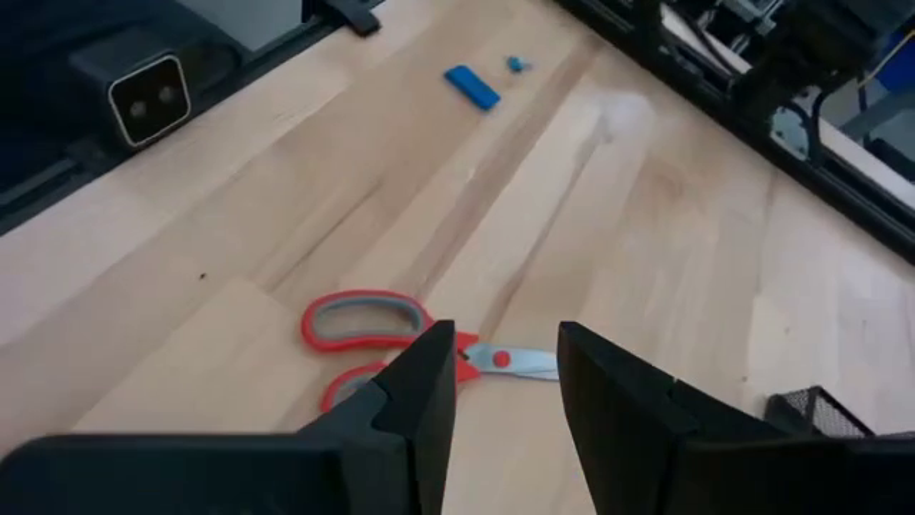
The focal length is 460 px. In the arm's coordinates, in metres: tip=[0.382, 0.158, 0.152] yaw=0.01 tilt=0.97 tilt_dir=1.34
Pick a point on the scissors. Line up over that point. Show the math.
Scissors: pixel (483, 358)
Spot straight below the gripper: (376, 451)
Offset right in the image ≈ 0.059 m
Offset up in the image ≈ 0.056 m
Image right, in the arm's axes = (cos(yaw), sin(yaw)) = (cos(0.01), sin(0.01)) = (1.000, 0.010)
Image up, in the arm's axes = (-sin(yaw), cos(yaw)) = (-0.010, 1.000)
Move = offset right × image right + offset up × image up = 0.059 × (1.000, 0.010) + 0.056 × (-0.010, 1.000) = (0.058, 0.057) m
New position = tip + move = (0.382, 0.158) + (0.058, 0.057) = (0.440, 0.215) m
Length of the move = √(0.058² + 0.057²) = 0.081 m
Lined up to begin with (within 0.02 m)? 0.081 ≥ 0.02, so no
